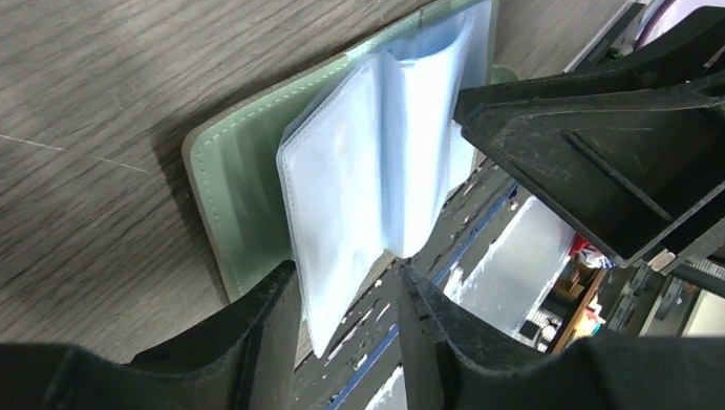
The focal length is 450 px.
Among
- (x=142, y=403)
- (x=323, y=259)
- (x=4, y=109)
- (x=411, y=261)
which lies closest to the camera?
(x=142, y=403)

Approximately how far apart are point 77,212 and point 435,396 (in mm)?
83

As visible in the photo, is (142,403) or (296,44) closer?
(142,403)

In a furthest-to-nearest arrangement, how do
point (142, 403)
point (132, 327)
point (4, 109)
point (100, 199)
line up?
point (132, 327) → point (100, 199) → point (4, 109) → point (142, 403)

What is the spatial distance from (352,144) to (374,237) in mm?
55

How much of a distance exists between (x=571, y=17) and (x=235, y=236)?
0.27m

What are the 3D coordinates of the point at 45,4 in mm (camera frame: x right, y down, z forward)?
(-55, -35, 78)

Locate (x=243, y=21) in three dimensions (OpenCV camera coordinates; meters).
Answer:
(-0.029, -0.044, 0.110)

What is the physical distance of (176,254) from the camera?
0.12 meters

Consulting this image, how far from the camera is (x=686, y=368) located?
33 mm

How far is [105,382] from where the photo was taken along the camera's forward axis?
3.8 centimetres

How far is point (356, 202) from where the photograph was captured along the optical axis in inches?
6.66

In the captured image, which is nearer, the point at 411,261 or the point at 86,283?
the point at 86,283

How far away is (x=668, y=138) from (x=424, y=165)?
8.7cm

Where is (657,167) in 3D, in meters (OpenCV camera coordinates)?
(0.108, -0.014, 0.167)

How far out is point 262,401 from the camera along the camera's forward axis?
0.276ft

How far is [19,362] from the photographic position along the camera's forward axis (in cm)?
3.2

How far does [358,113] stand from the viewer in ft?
0.49

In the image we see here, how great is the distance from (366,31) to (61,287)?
0.11 meters

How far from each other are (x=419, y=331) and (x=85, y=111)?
80 millimetres

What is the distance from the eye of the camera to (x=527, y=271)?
554mm

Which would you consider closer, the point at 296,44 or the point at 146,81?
the point at 146,81

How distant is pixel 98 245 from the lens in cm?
10.4
